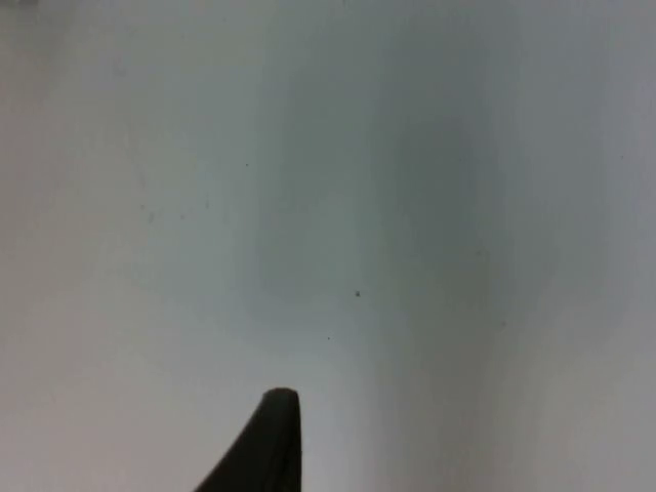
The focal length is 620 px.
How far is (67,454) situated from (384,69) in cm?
25.1

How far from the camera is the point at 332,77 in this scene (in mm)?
321

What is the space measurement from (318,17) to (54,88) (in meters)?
0.140

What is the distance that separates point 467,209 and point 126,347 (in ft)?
0.608

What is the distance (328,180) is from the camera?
318 mm

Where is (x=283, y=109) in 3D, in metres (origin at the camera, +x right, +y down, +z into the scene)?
(-0.022, -0.079, 0.321)

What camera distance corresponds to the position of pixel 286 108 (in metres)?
0.321

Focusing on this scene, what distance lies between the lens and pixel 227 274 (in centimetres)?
31.6

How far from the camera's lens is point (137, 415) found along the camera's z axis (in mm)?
313

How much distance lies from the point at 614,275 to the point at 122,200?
0.250 meters

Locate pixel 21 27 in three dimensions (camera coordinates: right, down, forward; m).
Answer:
(-0.158, -0.122, 0.325)

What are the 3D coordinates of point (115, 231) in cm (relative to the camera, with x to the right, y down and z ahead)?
(-10.7, -1.7, 31.8)

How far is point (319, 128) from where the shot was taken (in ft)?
1.049

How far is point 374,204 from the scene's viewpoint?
1.041ft

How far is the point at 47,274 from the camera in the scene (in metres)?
0.318

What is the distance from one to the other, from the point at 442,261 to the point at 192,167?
136 mm

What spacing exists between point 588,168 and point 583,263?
1.90 inches

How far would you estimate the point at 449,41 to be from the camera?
0.322 meters
